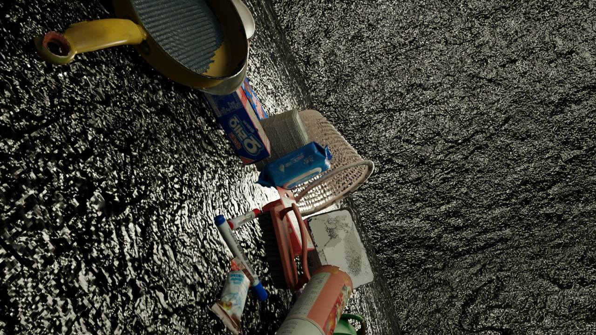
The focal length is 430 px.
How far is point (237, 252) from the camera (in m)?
0.583
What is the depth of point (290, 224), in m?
0.790
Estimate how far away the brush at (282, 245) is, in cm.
71.1
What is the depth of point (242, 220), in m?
0.653
